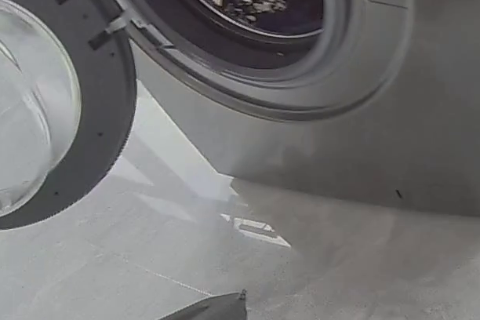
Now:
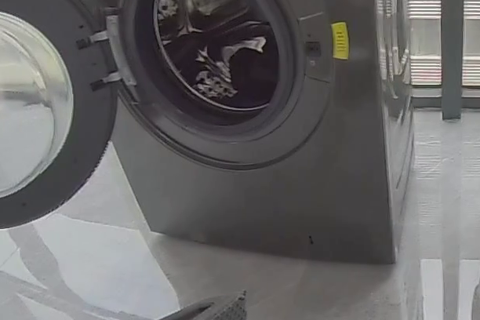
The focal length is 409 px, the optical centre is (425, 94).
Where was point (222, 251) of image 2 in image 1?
[298, 193]
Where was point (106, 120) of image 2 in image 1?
[123, 79]
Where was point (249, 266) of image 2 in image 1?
[329, 213]
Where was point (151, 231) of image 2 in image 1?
[218, 174]
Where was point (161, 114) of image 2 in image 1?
[190, 60]
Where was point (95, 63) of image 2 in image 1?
[86, 15]
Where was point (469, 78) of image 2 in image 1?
out of view
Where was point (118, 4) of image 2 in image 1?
out of view
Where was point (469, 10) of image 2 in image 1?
out of view
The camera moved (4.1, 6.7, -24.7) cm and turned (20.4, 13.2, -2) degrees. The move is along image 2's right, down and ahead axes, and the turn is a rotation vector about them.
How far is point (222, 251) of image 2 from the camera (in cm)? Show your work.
In image 1: (298, 193)
Lens distortion: too large to triangulate
Estimated depth ≈ 80.7 cm
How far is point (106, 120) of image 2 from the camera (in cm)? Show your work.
In image 1: (123, 79)
Lens distortion: too large to triangulate
Estimated depth ≈ 60.4 cm
